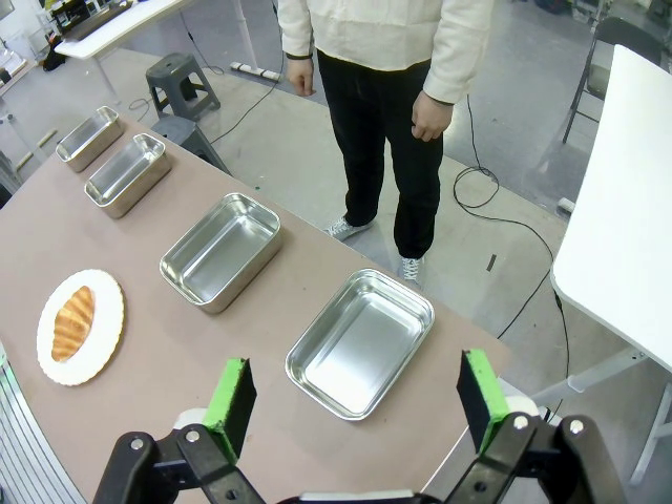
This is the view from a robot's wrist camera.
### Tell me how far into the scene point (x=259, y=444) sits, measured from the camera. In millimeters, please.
About 458 mm.

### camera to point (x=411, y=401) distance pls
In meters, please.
Close to 0.470 m.

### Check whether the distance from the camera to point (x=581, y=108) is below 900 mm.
no

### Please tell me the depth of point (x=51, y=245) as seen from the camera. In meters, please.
It's roughly 0.677 m from the lens.

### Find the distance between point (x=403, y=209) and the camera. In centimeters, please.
It's 129.6 cm away.

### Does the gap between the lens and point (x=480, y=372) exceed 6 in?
no

